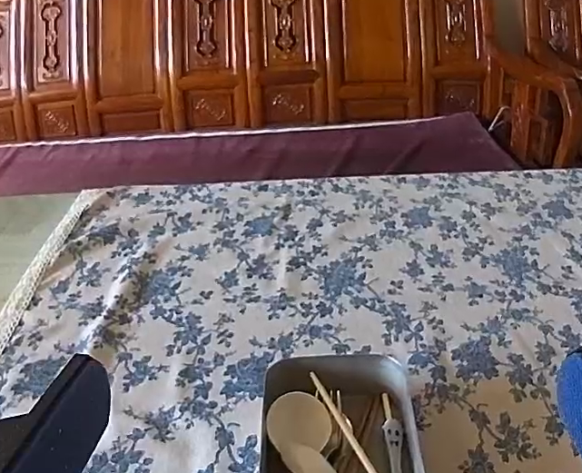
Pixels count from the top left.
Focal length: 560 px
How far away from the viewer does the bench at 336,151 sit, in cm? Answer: 136.6 centimetres.
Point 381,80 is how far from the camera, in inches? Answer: 59.5 inches.
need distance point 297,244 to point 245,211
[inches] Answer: 5.1 inches.
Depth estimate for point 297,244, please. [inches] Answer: 30.4 inches.
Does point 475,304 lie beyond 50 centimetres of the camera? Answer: Yes.
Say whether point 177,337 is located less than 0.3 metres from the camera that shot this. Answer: No.
